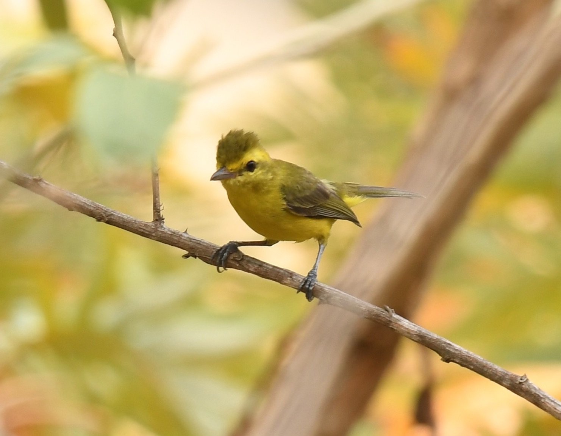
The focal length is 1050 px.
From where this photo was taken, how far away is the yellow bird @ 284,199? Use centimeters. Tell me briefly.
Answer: 63.7 cm, roughly.
